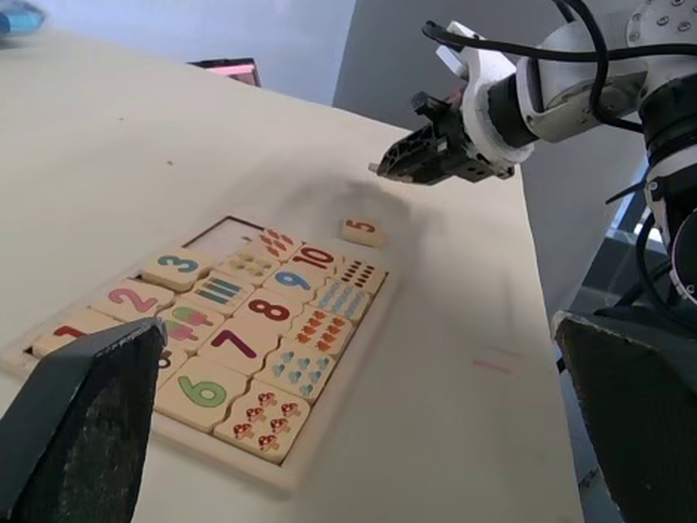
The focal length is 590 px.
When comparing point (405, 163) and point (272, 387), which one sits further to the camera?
point (405, 163)

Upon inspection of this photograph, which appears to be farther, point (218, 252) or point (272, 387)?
point (218, 252)

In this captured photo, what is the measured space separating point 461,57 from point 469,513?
329 mm

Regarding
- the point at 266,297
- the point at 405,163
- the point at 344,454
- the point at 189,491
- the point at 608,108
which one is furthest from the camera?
the point at 405,163

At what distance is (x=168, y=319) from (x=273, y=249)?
104 millimetres

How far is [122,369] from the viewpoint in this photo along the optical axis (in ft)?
0.256

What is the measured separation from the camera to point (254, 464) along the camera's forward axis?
20.5 cm

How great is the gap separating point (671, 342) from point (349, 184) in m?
0.435

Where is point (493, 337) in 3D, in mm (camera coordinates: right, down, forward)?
(81, 43, 335)

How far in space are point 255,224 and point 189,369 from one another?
0.548 ft

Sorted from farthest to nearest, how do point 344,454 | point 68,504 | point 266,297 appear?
point 266,297
point 344,454
point 68,504

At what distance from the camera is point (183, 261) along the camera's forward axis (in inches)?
12.21

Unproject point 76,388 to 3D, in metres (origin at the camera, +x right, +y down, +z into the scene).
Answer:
(-0.032, 0.015, 0.065)

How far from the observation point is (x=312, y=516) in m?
0.193

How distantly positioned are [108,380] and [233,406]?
0.156m

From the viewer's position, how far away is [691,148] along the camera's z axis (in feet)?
1.067

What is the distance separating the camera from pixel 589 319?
9.9 centimetres

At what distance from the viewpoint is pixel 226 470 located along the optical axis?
0.199 meters

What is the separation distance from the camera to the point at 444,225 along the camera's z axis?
479mm

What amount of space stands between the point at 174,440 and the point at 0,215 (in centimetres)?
19.1

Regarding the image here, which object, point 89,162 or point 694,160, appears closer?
point 694,160

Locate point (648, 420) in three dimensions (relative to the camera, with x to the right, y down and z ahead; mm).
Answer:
(40, 21, 79)

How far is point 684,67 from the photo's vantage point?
1.125 ft
